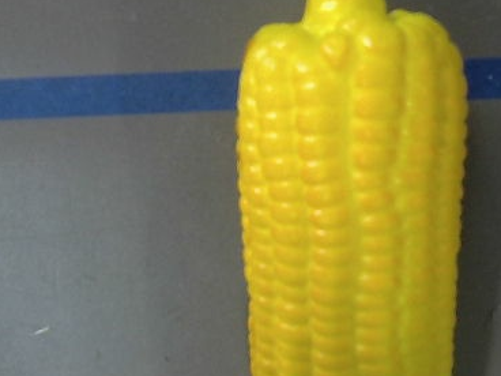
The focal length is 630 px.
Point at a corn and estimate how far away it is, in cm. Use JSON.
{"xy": [353, 100], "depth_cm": 11.4}
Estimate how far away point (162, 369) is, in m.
0.182
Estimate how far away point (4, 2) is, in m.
0.153
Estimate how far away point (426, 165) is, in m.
0.119
